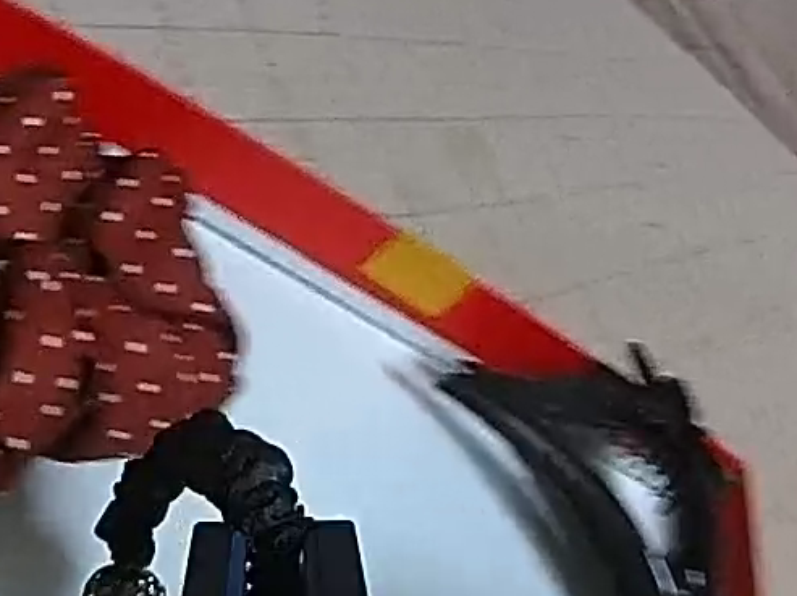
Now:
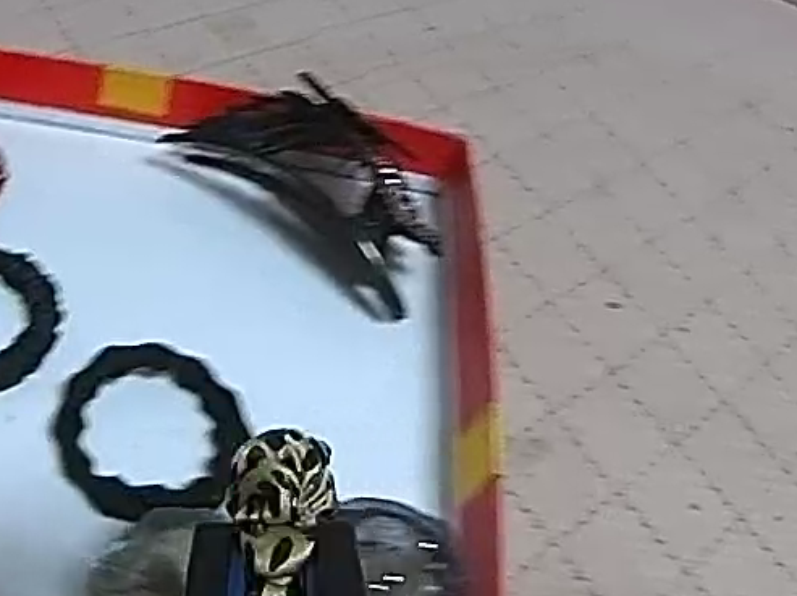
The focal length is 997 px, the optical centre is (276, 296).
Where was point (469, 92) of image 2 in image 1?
[689, 338]
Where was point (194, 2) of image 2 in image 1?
[425, 90]
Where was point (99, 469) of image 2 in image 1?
out of view
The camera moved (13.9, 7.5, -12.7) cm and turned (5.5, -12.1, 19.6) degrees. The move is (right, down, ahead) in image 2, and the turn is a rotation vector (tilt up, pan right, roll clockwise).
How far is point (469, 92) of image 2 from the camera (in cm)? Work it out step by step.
Same point in image 1: (689, 338)
Lens distortion: too large to triangulate
Depth ≈ 44.0 cm
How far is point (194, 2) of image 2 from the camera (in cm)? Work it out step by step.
Same point in image 1: (425, 90)
Lens distortion: too large to triangulate
Depth ≈ 45.9 cm
